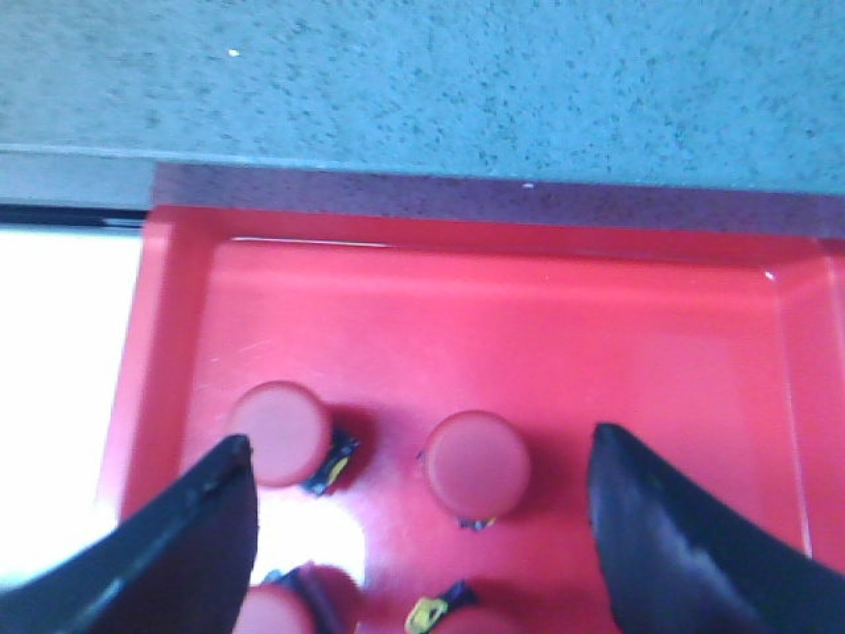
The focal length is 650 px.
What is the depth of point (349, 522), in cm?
29.1
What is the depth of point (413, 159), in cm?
24.1
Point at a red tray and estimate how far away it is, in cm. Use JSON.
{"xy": [700, 340], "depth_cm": 31.6}
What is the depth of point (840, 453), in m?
0.283
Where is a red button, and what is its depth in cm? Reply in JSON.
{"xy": [285, 422], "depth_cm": 22.9}
